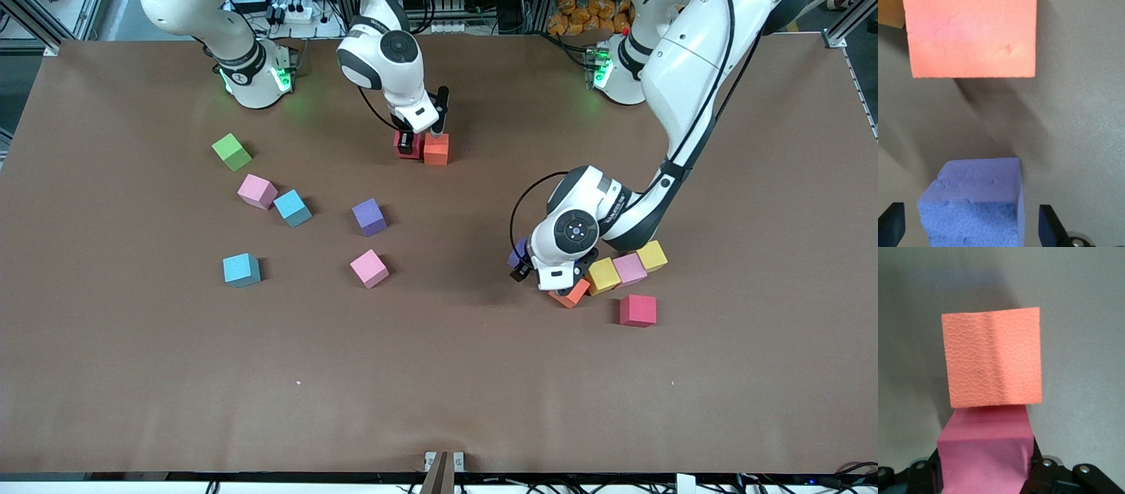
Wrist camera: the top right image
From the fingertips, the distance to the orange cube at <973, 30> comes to 12.4 centimetres.
